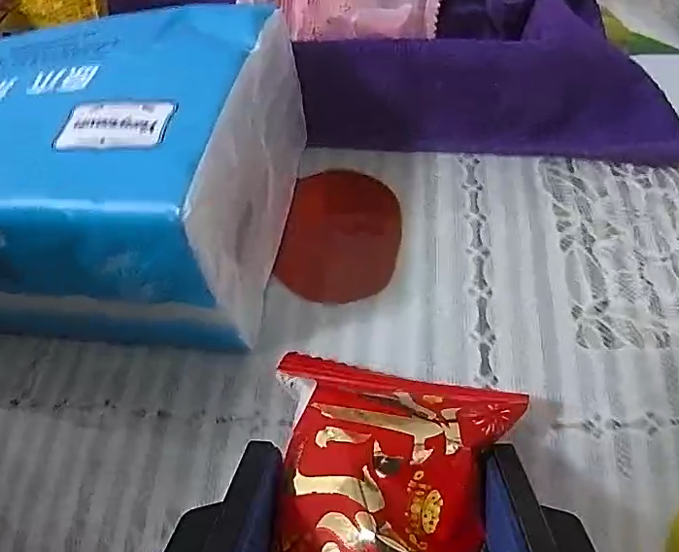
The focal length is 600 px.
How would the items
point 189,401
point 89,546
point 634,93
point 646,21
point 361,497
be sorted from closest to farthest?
point 361,497 → point 89,546 → point 189,401 → point 634,93 → point 646,21

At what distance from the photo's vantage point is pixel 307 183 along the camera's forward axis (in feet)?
0.623

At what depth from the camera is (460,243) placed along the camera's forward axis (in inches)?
6.59

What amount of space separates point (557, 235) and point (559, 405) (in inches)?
2.19

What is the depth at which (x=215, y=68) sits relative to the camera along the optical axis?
0.438ft

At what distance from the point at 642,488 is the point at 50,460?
14.4 cm

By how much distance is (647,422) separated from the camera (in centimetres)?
12.6

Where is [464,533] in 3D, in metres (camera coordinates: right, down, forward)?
(0.022, 0.046, 0.100)

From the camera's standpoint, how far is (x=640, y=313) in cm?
14.6

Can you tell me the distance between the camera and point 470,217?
0.173 meters

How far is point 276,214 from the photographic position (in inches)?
6.59

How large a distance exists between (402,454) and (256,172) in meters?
0.077

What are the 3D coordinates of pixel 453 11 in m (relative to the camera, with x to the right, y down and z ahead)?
(0.047, -0.113, 0.234)

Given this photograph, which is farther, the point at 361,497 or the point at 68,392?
the point at 68,392

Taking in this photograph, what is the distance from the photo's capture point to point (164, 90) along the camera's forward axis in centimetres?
12.8

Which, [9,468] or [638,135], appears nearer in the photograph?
[9,468]

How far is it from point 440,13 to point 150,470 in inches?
8.18

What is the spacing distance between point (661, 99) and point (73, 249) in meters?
0.192

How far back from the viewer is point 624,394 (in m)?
0.132

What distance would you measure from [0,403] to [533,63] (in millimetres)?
186

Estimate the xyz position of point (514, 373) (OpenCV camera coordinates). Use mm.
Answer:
(42, 24, 139)

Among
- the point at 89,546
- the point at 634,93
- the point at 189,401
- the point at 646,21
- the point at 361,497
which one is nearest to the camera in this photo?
the point at 361,497

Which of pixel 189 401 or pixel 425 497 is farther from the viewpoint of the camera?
pixel 189 401
